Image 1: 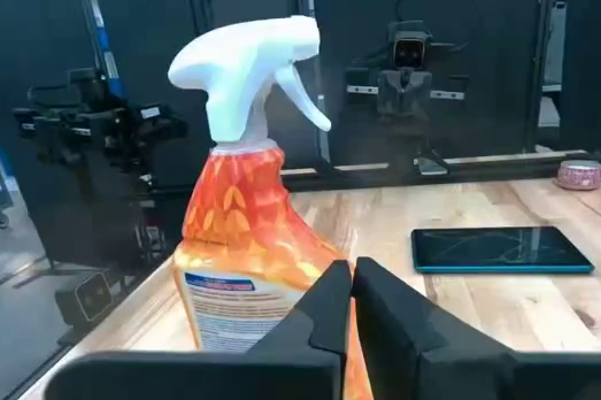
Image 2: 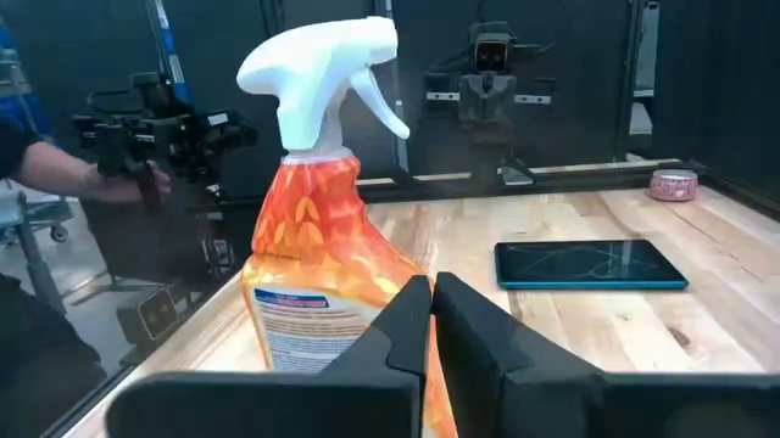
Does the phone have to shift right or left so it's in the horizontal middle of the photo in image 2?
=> Left
